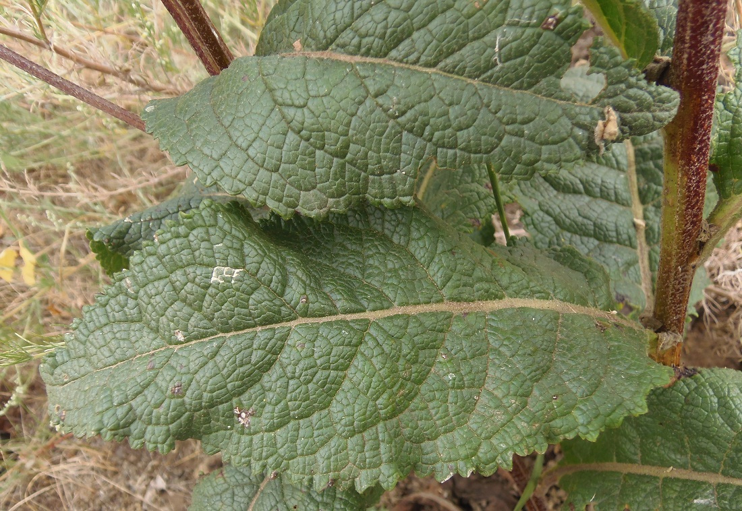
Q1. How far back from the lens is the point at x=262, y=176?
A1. 14.8 cm

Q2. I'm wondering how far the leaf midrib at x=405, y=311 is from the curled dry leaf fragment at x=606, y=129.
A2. 5.5 cm

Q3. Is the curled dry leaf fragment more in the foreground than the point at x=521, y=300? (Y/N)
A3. Y

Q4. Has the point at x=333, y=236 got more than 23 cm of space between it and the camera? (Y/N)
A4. N

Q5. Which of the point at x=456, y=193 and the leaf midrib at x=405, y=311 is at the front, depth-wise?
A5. The leaf midrib at x=405, y=311

